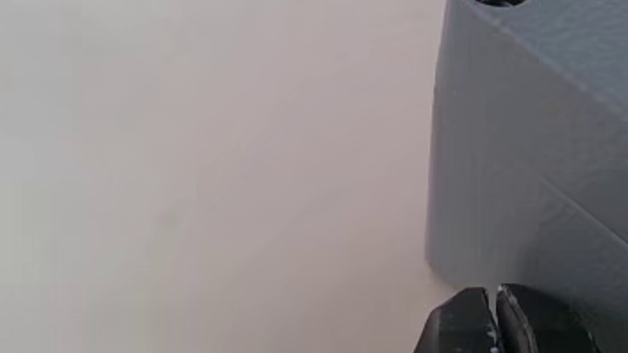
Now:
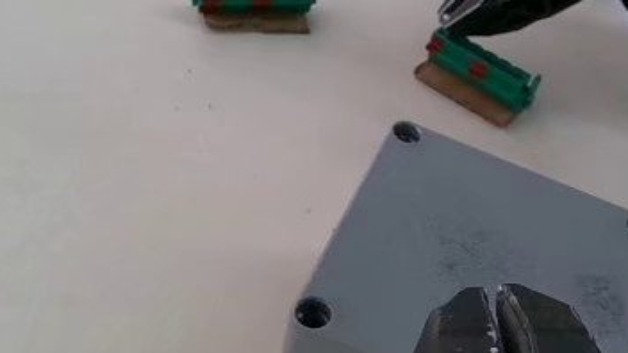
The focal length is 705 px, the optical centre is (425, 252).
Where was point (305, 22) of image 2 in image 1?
out of view
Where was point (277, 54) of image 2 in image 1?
out of view
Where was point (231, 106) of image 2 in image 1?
out of view
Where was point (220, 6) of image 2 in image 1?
out of view
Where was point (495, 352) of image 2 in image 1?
on the gripper
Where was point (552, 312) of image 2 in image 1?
on the gripper
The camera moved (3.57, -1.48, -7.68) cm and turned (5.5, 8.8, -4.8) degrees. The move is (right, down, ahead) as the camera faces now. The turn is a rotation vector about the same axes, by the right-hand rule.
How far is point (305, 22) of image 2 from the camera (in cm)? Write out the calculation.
In image 1: out of view, so can't triangulate
Estimated depth ≈ 29.1 cm
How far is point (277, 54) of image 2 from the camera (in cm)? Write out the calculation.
In image 1: out of view, so can't triangulate
Estimated depth ≈ 28.0 cm
